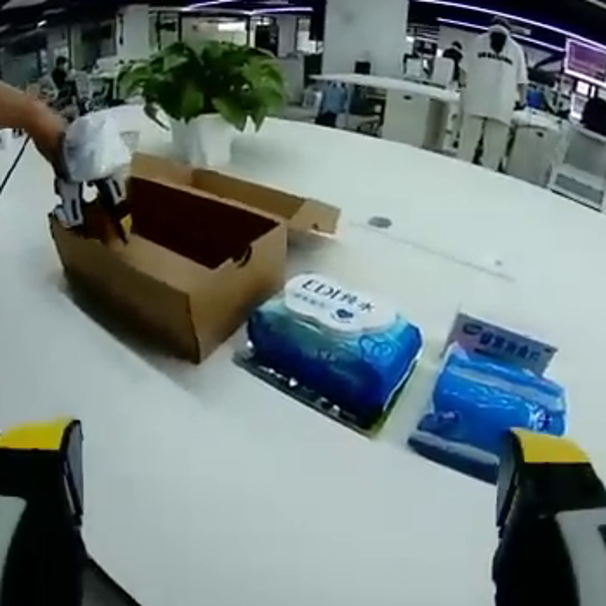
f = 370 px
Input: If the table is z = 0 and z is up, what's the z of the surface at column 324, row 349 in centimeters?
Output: ~5.1 centimeters.
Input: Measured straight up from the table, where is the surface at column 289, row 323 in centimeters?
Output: ~5.6 centimeters.
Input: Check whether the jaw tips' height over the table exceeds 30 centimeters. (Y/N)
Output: N.
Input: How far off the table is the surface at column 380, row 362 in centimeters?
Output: ~5.6 centimeters.
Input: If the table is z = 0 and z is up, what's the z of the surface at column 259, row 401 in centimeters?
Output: ~0.0 centimeters.
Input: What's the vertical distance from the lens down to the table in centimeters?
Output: ~27.8 centimeters.
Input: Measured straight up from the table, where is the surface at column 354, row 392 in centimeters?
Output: ~2.7 centimeters.
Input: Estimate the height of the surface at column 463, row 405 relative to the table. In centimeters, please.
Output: ~5.2 centimeters.
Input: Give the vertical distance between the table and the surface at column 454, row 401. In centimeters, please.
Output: ~5.3 centimeters.
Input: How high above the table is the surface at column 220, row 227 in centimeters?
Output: ~5.6 centimeters.
